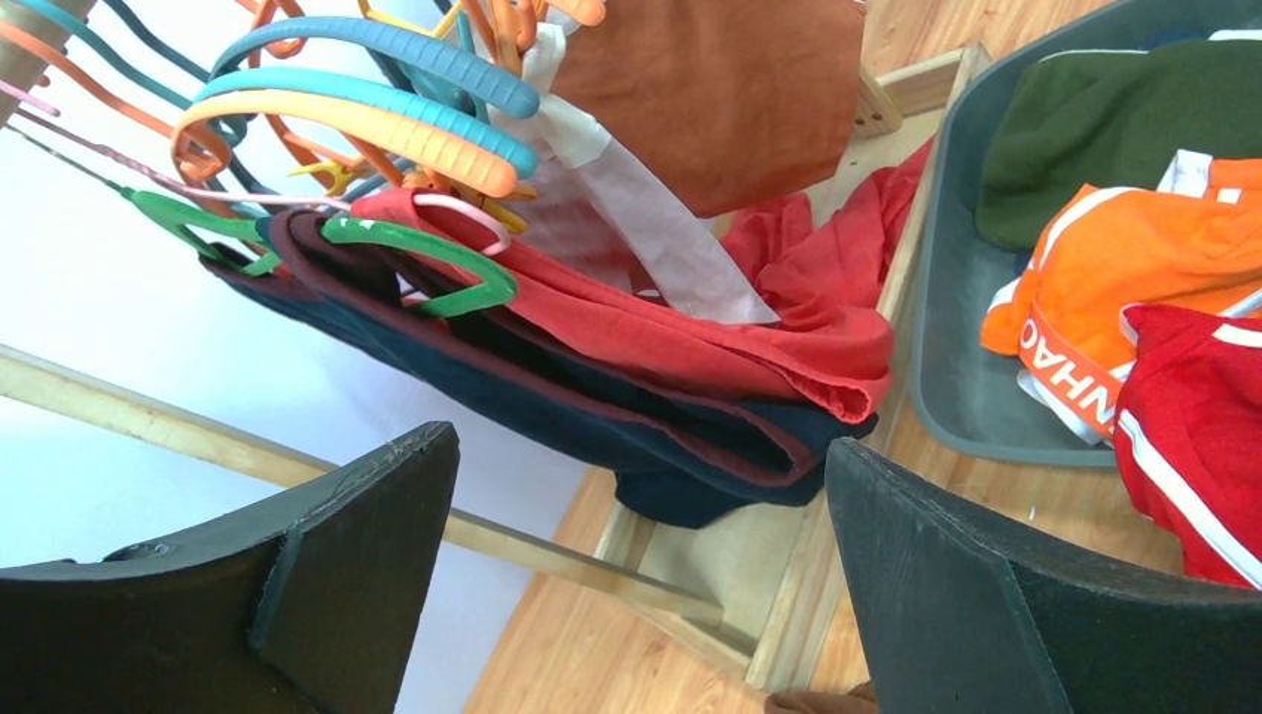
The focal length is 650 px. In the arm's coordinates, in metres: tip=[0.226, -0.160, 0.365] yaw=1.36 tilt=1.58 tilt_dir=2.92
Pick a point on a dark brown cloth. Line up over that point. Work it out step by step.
Dark brown cloth: pixel (716, 81)
Going straight down, the gripper lands at: (1090, 683)
Offset right in the image ≈ -0.036 m
Offset up in the image ≈ 0.384 m
Image right, in the arm's axes = (cos(yaw), sin(yaw)) = (cos(1.36), sin(1.36)) = (0.209, 0.978)
Image up, in the arm's axes = (-sin(yaw), cos(yaw)) = (-0.978, 0.209)
Move = offset right × image right + offset up × image up = -0.036 × (0.209, 0.978) + 0.384 × (-0.978, 0.209) = (-0.383, 0.045) m
Target = tip + move = (0.226, -0.160) + (-0.383, 0.045) = (-0.157, -0.115) m
Length of the move = √((-0.383)² + 0.045²) = 0.386 m
Lined up to begin with (within 0.02 m)? 0.386 ≥ 0.02, so no
